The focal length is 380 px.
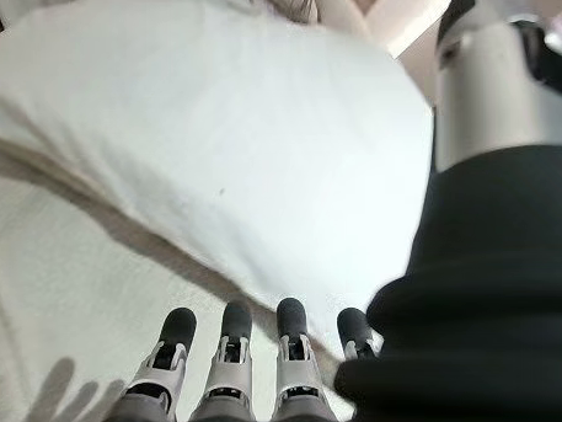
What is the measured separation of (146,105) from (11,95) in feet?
0.404

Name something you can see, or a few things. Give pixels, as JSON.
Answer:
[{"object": "blanket", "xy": [59, 287]}]

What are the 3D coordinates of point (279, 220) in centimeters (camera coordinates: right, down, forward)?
(-0.1, 1.2, 42.1)

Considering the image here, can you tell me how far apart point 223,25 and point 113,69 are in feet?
0.784

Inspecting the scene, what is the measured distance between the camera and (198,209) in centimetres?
37.4

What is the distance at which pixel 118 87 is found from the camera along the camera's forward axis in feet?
1.259

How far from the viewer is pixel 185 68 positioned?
448 mm

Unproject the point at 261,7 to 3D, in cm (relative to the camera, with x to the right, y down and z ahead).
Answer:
(-5.8, -60.4, 114.6)

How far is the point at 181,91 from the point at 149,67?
4.2 centimetres

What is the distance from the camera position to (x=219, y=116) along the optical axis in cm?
43.9

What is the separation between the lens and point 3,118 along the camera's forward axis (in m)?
0.360

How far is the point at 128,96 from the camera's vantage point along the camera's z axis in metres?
0.384

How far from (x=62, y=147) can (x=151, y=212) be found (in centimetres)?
10.3

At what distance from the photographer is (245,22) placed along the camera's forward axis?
2.071 ft

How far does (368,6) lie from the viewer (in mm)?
2041
